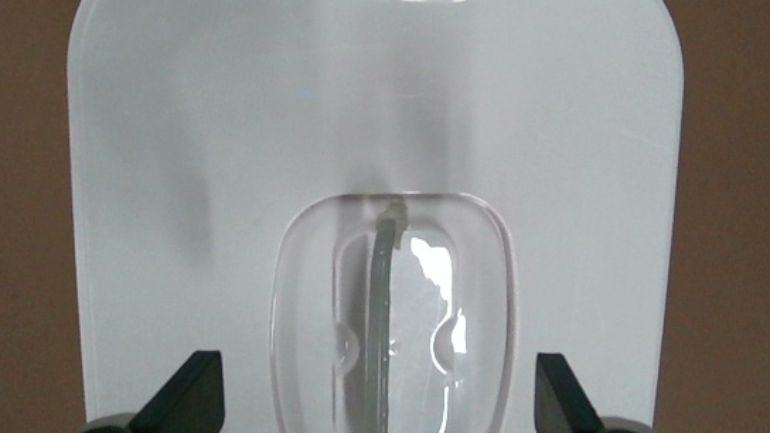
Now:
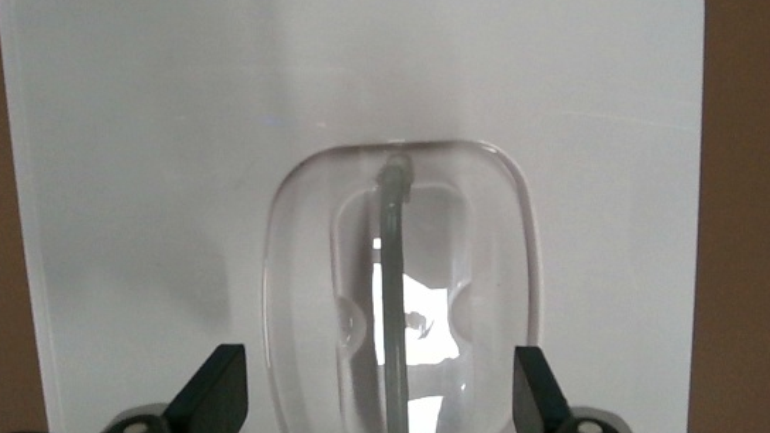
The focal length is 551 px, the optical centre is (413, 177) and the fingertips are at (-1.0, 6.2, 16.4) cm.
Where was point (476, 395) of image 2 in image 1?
[454, 414]
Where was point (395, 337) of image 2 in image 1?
[378, 357]
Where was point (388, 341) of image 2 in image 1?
[375, 366]
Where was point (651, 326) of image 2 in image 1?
[616, 361]
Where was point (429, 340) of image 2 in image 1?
[414, 364]
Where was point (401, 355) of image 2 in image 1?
[383, 374]
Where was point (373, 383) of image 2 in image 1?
[361, 398]
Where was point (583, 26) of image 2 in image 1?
[566, 95]
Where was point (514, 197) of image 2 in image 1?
[497, 244]
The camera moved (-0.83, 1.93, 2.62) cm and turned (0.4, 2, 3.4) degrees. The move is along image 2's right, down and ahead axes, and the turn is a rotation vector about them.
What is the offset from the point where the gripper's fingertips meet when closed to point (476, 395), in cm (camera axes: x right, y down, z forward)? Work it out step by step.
In image 1: (454, 414)
Lens distortion: small
Without the rotation = (454, 414) rotated by (-0.4, -2, -3.4) degrees = (449, 416)
Parallax in x = 449 − 476 = -27 px
Pixels from centre = 449 − 413 = 36 px
Depth = (focal length × move right − pixels from centre × move ahead) / parallax = (551 × (-0.83) − 36 × 2.62) / (-27) = (-457.33 − 94.32) / (-27) = -551.65 / (-27) = 20.4 cm
Right of the camera = (x − centre x) × depth / focal length = (476 − 413) × 20.4 / 551 = 2.3 cm
Down from the camera = (y − centre y) × depth / focal length = (395 − 177) × 20.4 / 551 = 8.1 cm
Offset = (right, down, depth) − fingertips = (2.3, 8.1, 20.4) − (-1.0, 6.2, 16.4) = (3.3, 1.9, 4.0) cm
Would closing now pinch that exact spot? no
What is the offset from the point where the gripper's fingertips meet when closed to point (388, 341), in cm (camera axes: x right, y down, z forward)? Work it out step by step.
In image 1: (375, 366)
Lens distortion: small
Without the rotation = (375, 366) rotated by (-0.4, -2, -3.4) degrees = (367, 373)
Parallax in y = 373 − 341 = 32 px
Pixels from centre = 373 − 177 = 196 px
Depth = (focal length × move down − pixels from centre × move ahead) / parallax = (551 × 1.93 − 196 × 2.62) / 32 = (1063.43 − 513.52) / 32 = 549.91 / 32 = 17.2 cm
Right of the camera = (x − centre x) × depth / focal length = (388 − 413) × 17.2 / 551 = -0.8 cm
Down from the camera = (y − centre y) × depth / focal length = (341 − 177) × 17.2 / 551 = 5.1 cm
Offset = (right, down, depth) − fingertips = (-0.8, 5.1, 17.2) − (-1.0, 6.2, 16.4) = (0.2, -1.1, 0.8) cm
Would closing now pinch that exact spot? maybe
